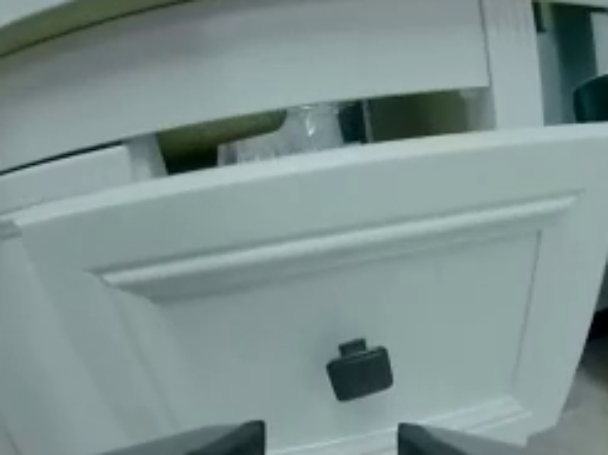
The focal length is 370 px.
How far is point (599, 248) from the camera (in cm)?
17.9
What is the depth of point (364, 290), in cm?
16.8
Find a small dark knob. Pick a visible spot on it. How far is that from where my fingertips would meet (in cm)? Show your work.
Where the fingertips would meet: pixel (300, 419), depth ≈ 10.7 cm
Small dark knob: pixel (359, 372), depth ≈ 17.6 cm
Forward = object depth − fingertip depth = 17.6 − 10.7 = 6.9 cm
Right of the fingertips ≈ 2.5 cm
Down from the fingertips ≈ 0.9 cm
Distance = √(forward² + right² + down²) = √(6.9² + 2.5² + 0.9²) = 7.4 cm
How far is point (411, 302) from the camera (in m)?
0.18
